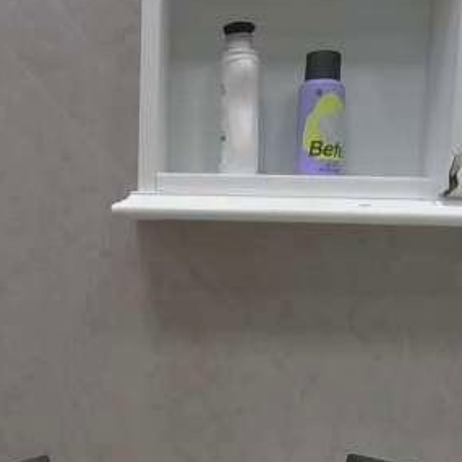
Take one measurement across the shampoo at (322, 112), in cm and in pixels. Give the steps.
True span ≈ 4.2 cm
Opposite edges: (299, 112), (344, 112)
Span in the image = 344 − 299 = 45 px
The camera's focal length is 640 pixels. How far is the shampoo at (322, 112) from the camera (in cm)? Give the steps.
Distance = focal length × true span ÷ span in the image = 640 × 4.2 ÷ 45 = 59.7 cm
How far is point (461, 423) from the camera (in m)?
0.677
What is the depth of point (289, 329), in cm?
69.0
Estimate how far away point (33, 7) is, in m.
0.687
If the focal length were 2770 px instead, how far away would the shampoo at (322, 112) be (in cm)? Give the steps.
Distance = focal length × true span ÷ span in the image = 2770 × 4.2 ÷ 45 = 258.5 cm
